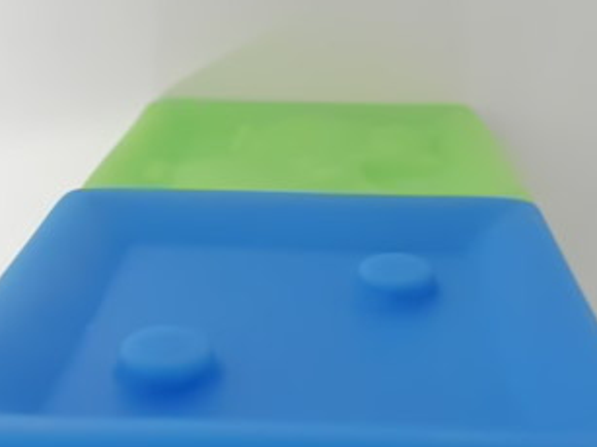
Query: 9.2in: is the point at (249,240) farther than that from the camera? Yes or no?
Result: no
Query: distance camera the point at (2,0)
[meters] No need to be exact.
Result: 0.16m
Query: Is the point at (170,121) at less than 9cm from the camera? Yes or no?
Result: no
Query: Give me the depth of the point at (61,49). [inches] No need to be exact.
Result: 6in
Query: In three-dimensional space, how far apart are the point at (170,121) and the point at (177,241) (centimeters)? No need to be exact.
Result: 5cm
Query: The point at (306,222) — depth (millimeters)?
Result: 100mm
